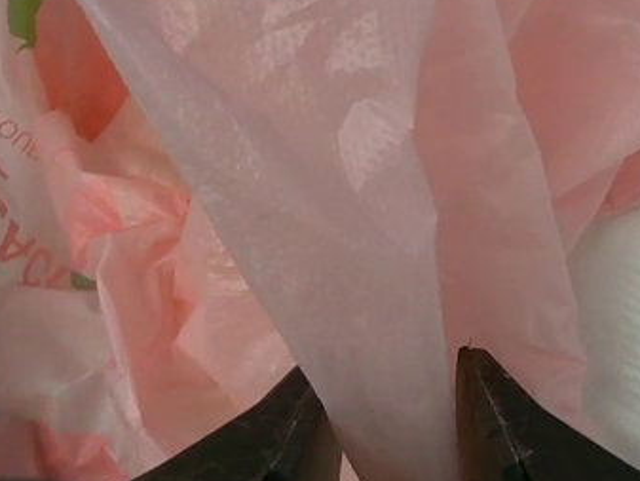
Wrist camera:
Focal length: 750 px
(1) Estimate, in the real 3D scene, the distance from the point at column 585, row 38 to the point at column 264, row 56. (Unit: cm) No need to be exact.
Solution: About 10 cm, straight-line.
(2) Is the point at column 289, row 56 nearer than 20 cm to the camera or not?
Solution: yes
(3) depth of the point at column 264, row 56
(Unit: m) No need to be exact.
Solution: It's 0.14 m away.
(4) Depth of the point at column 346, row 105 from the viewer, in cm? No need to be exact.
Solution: It's roughly 13 cm from the lens.
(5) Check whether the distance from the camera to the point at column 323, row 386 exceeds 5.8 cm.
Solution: yes
